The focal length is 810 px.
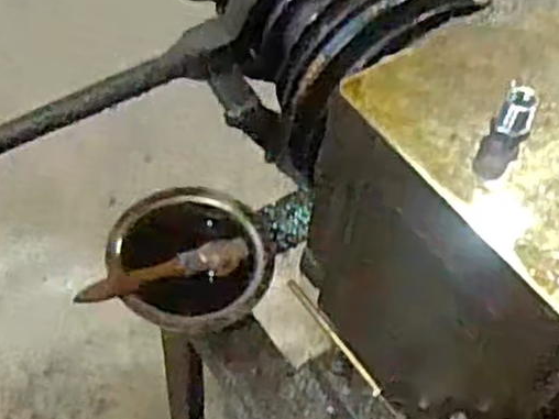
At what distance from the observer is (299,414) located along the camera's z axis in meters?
0.650

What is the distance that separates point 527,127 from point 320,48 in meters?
0.142

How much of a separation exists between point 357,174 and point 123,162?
131.0 cm

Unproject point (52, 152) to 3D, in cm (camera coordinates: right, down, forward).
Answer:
(-46.8, -11.8, 163.8)

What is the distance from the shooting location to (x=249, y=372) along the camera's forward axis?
0.676 m

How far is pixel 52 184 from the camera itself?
5.437ft

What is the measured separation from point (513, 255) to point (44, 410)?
115.4 cm

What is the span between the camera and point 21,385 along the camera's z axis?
138.3 cm

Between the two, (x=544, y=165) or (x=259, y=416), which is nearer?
(x=544, y=165)

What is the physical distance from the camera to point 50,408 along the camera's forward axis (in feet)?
4.475

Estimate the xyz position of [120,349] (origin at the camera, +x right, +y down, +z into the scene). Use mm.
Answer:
(-282, 248, 1407)

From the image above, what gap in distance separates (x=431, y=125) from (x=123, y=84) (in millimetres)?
217

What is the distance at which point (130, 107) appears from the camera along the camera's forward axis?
170.6cm

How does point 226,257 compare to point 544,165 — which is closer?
point 544,165

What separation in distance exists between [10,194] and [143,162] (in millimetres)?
298

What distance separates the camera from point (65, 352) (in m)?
1.404

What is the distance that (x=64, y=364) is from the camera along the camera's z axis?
1396 mm

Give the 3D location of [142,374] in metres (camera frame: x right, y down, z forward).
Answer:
(-0.241, 0.290, 1.394)

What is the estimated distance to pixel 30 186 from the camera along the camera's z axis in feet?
5.337

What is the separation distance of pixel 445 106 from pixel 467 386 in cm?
16.1
